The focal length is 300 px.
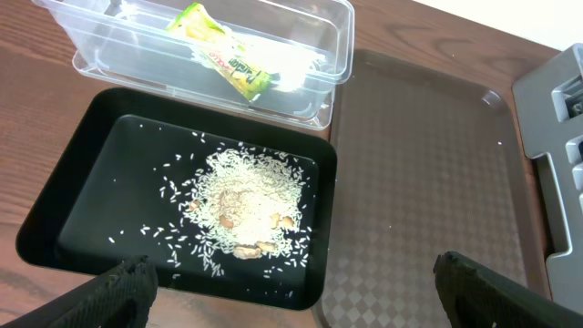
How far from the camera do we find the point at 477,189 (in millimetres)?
417

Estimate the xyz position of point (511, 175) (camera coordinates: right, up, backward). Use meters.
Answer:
(0.327, -0.016, -0.441)

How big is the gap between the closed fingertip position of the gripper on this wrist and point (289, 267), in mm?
237

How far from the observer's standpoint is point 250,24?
422 mm

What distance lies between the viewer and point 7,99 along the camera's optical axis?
32.6 cm

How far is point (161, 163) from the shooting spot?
332 mm

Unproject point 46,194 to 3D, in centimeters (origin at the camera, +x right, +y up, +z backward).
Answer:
(-22.3, -2.7, -26.3)

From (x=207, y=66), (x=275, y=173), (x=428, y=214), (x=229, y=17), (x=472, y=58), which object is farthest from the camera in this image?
(x=472, y=58)

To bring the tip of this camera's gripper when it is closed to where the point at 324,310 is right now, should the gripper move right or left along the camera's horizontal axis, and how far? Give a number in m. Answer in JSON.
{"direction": "right", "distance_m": 0.033}

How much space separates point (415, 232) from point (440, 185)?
0.084 meters

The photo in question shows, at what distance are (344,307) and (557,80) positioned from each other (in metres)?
0.469

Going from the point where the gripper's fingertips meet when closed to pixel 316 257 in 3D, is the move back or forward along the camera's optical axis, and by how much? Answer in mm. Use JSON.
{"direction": "forward", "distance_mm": 222}

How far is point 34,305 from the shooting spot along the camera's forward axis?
26.0 centimetres

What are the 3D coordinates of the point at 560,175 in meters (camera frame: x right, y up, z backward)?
(0.372, -0.015, -0.408)

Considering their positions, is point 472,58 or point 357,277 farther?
point 472,58

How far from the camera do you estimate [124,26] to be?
0.920 feet

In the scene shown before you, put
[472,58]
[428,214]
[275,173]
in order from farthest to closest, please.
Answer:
[472,58] → [428,214] → [275,173]

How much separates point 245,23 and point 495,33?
1.621ft

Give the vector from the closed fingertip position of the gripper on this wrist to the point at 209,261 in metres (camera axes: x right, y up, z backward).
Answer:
(-0.086, -0.065, -0.208)

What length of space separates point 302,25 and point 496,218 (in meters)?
0.376

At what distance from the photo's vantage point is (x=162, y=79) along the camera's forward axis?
1.173 feet

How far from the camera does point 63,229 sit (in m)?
0.286

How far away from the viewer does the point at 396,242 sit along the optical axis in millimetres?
358

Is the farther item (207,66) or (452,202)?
(452,202)

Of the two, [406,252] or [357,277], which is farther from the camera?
[406,252]

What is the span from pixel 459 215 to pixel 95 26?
0.477 metres

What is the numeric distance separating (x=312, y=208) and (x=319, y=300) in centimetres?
10.6
